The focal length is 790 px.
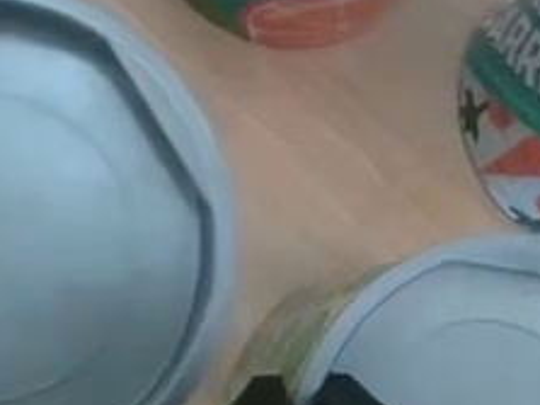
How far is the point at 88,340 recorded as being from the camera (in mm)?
98

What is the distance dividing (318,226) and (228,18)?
4.4cm

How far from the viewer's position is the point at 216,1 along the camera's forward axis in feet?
0.506

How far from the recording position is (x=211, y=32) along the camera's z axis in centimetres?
16.3

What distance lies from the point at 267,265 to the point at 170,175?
58 mm

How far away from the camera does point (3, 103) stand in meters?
0.099

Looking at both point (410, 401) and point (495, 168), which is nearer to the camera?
point (410, 401)

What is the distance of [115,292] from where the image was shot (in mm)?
100

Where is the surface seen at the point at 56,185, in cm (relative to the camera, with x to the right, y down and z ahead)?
(-2.7, -0.2, 10.0)

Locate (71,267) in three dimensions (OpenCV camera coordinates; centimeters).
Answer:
(-2.5, 0.8, 9.9)

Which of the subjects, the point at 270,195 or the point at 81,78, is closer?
the point at 81,78

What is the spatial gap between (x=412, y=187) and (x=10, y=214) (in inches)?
3.73

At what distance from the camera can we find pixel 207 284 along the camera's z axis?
3.91 inches

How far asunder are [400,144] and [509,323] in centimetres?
6.5

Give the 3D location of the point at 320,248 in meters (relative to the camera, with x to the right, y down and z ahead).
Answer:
(0.010, 0.010, 0.161)

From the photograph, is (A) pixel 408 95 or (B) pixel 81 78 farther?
(A) pixel 408 95

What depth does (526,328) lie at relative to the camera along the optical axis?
0.114 meters

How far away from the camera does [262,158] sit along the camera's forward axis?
0.161 meters

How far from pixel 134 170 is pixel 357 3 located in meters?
0.062

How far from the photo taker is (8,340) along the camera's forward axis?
0.315 ft

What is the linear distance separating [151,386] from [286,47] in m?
0.088
